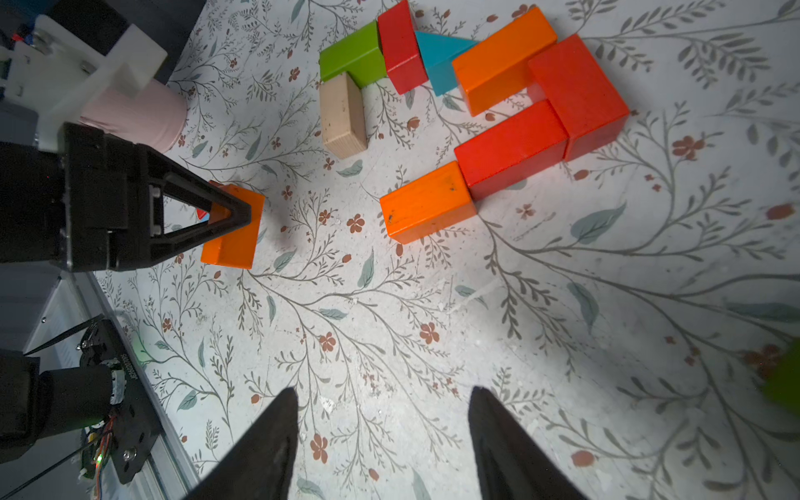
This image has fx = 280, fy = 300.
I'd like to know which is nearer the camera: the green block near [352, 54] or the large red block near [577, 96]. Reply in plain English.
Should be the large red block.
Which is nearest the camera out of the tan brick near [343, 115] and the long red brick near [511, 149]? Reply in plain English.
The nearer one is the long red brick.
